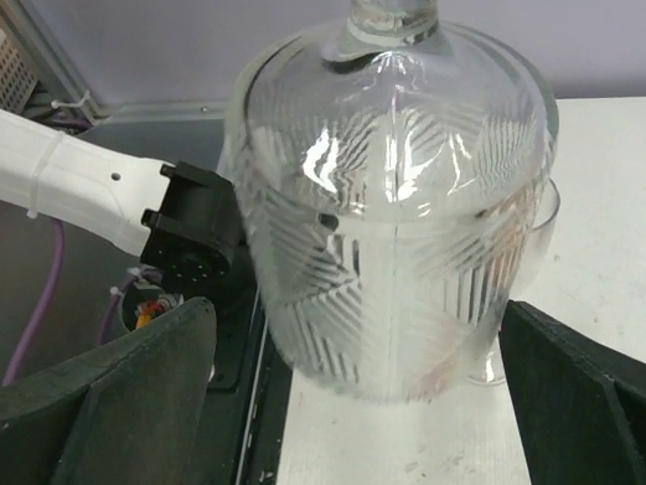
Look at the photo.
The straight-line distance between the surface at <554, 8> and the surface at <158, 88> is 49.0 centimeters.
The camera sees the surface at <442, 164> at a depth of 9.2 centimeters.
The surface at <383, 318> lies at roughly 11.1 centimeters from the camera.
